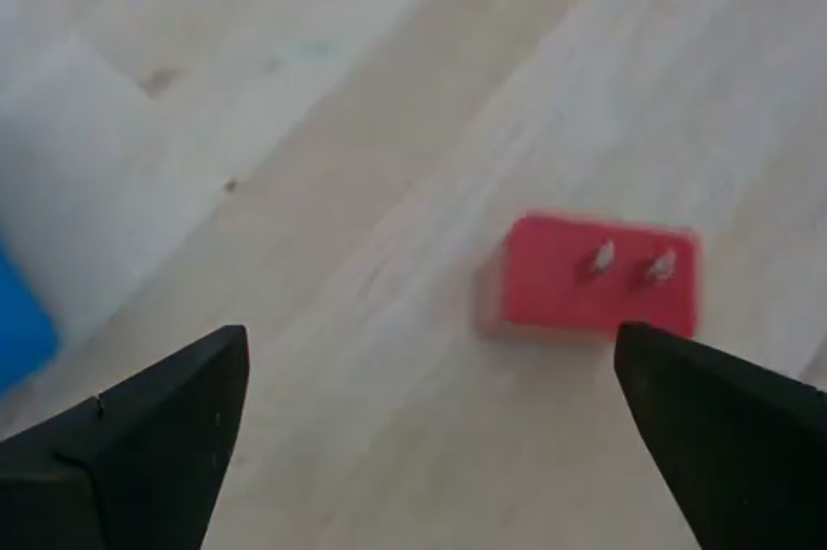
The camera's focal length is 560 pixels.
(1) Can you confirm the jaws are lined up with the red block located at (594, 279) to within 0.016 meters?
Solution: No
